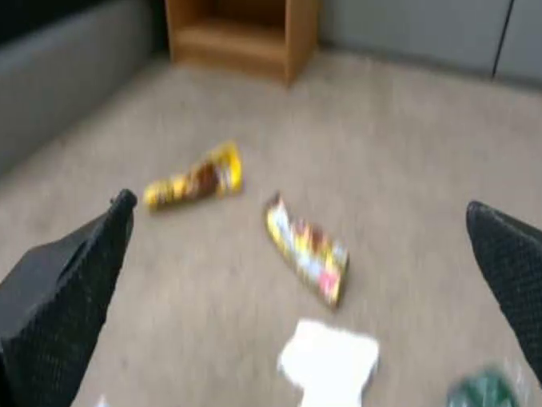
(1) Work out how far pixel (176, 133) is from the camera's viewpoint.
1. 513 millimetres
2. 2679 millimetres
3. 1544 millimetres
4. 890 millimetres
Solution: 4
(2) Distance of pixel (370, 189) from the lens?
1. 472 millimetres
2. 304 millimetres
3. 734 millimetres
4. 1141 millimetres
Solution: 3
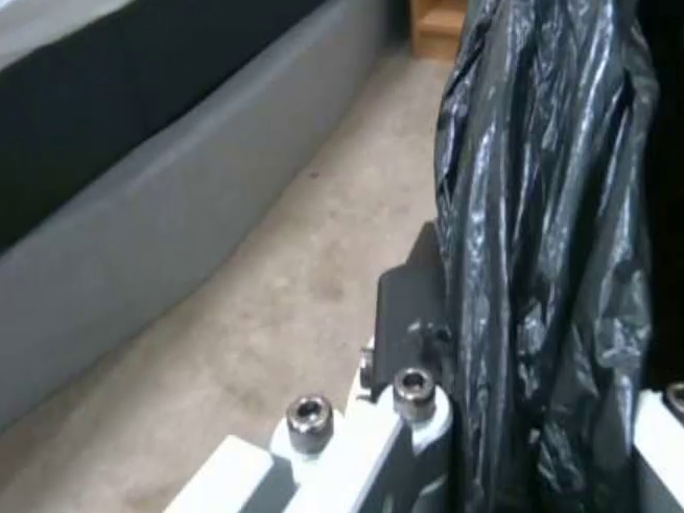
(3) Work out how far pixel (44, 494) is from the camera's viewpoint.
1. 297 millimetres
2. 554 millimetres
Solution: 2
(4) Distance of pixel (230, 62) from the lens?
1. 391 millimetres
2. 747 millimetres
3. 204 millimetres
Solution: 2
